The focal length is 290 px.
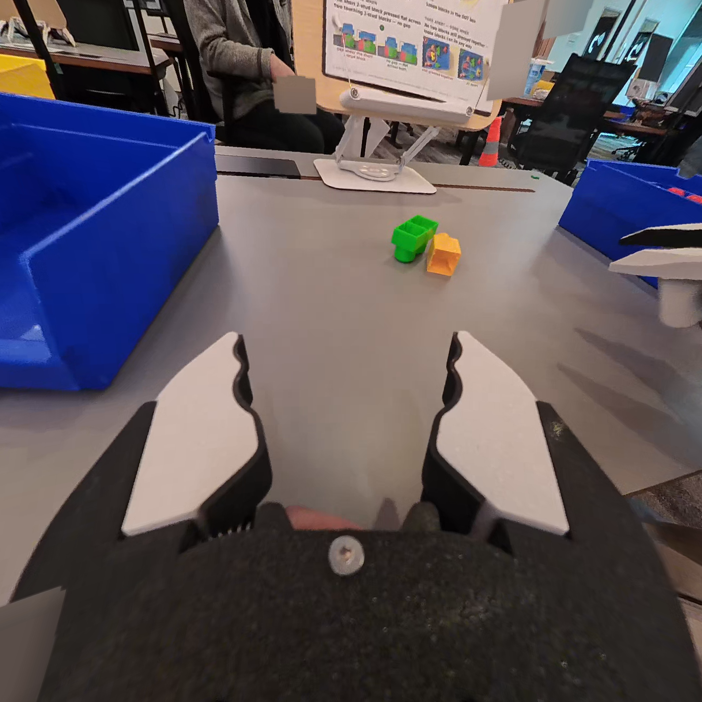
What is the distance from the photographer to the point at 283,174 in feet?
1.778

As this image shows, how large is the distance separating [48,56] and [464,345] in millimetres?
1178

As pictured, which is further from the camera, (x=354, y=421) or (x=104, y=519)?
(x=354, y=421)

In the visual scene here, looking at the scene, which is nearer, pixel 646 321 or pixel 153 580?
pixel 153 580

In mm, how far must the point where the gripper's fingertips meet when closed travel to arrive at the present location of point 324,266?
219

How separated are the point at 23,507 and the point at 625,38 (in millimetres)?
8064

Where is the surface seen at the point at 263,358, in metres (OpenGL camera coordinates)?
(-0.070, -0.006, -0.235)

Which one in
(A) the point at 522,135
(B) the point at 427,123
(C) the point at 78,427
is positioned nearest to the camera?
(C) the point at 78,427

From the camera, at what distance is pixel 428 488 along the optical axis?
0.255ft

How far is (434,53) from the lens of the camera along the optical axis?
43.7 centimetres

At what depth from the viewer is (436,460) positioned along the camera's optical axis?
70mm

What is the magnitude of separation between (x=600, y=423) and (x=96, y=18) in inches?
134.00

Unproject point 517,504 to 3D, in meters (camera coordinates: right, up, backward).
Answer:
(0.034, -0.031, -0.060)

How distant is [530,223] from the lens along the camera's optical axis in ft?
1.734

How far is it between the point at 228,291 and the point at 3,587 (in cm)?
22.9

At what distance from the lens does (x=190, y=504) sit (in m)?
0.060

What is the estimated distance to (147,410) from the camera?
8.2 centimetres

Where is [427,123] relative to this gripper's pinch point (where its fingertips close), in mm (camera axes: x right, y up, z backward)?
(123, 354, -327)

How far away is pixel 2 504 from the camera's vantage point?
5.83 inches

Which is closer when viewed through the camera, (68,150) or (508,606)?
(508,606)

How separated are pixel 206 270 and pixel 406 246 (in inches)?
8.79

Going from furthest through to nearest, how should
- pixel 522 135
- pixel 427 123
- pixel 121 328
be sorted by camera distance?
pixel 522 135 → pixel 427 123 → pixel 121 328

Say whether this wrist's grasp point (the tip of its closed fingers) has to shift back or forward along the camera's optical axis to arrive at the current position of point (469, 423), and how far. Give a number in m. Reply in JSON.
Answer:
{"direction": "back", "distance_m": 0.065}

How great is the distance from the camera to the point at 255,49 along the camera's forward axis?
1187 millimetres

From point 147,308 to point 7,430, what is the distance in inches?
4.23

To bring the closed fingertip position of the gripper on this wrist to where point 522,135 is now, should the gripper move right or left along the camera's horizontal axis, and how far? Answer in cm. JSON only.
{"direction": "right", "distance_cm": 142.0}

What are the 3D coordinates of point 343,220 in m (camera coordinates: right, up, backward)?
(-0.011, 0.192, -0.434)
